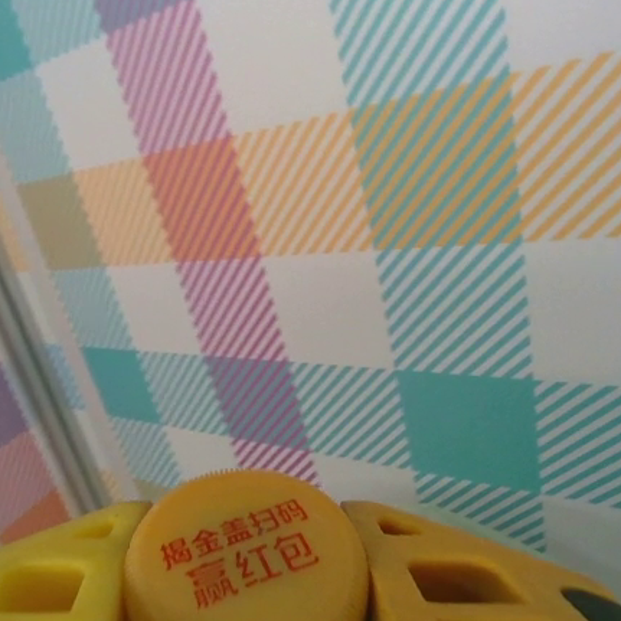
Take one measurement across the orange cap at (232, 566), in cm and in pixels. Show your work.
Physical size ≈ 3.0 cm
Endpoints: (124, 566), (366, 566)
Size in pixels = 366 − 124 = 242 px
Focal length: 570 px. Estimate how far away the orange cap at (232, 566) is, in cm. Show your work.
Distance = focal length × physical size / size in pixels = 570 × 3.0 / 242 = 7.1 cm
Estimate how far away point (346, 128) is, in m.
0.338
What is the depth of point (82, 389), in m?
0.642
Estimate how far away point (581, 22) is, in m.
0.255
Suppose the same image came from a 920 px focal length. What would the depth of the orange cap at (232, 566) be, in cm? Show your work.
Distance = focal length × physical size / size in pixels = 920 × 3.0 / 242 = 11.4 cm
